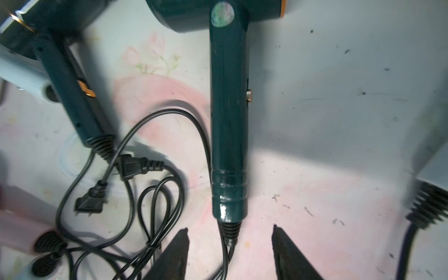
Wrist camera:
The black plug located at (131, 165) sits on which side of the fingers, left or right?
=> left
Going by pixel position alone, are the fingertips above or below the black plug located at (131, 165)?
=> below
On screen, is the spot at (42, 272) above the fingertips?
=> no
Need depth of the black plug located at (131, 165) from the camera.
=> approx. 0.176 m
